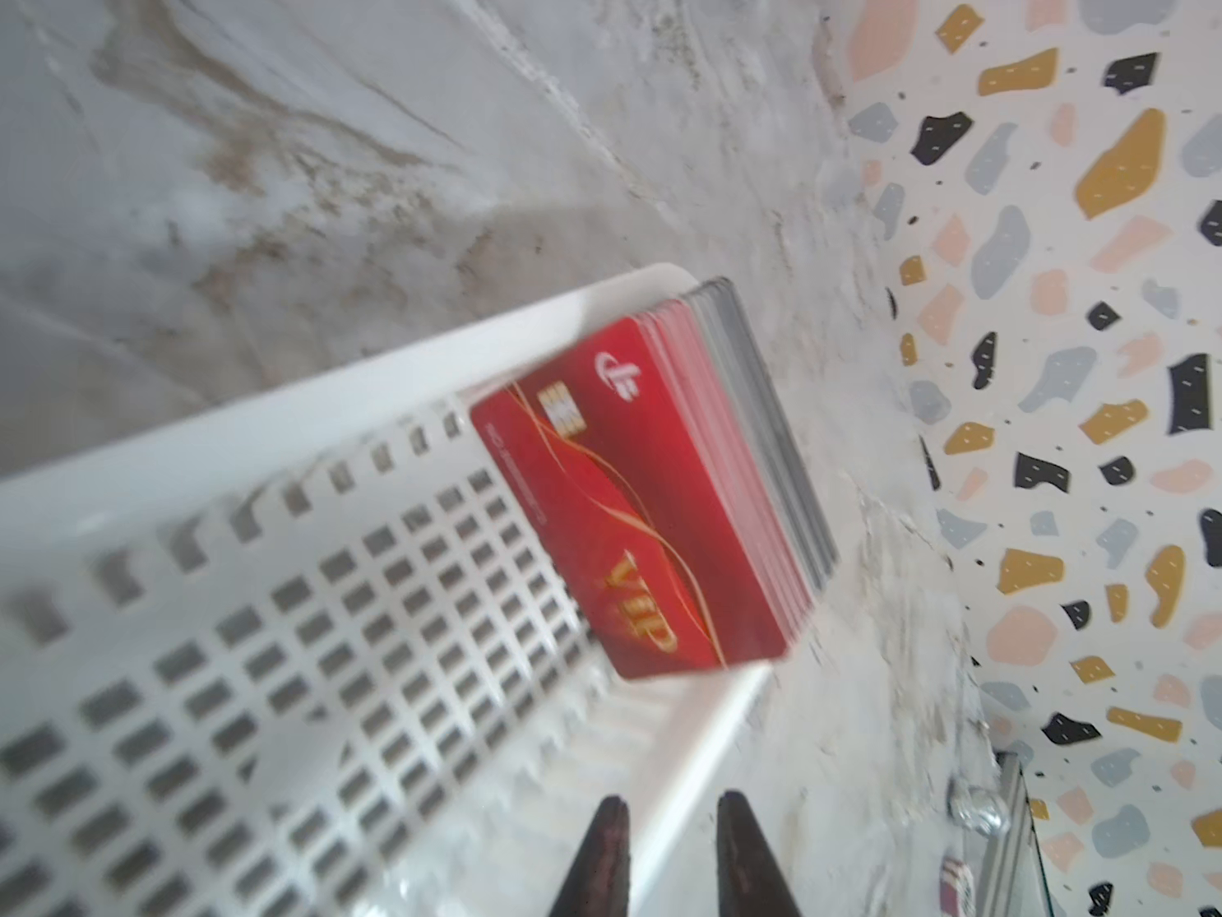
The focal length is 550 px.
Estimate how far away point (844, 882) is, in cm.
25.8
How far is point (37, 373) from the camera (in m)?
0.088
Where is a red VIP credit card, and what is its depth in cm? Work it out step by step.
Location: (586, 430)
Endpoints: (573, 348), (716, 668)
Apparent span = sqrt((716 - 573)^2 + (668 - 348)^2) = 350 px
Physical span: about 8.4 cm
Depth = focal length * physical span / apparent span = 550 * 8.4 / 350 = 13.2 cm
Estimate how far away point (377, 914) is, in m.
0.111
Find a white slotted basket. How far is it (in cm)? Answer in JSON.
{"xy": [268, 724], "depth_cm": 10.2}
